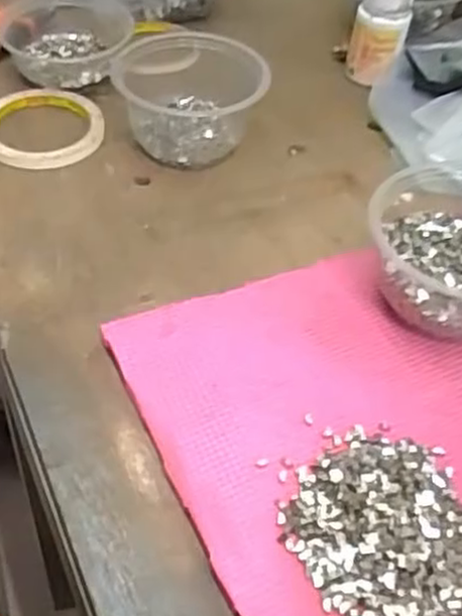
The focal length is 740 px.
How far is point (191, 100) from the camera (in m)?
0.554
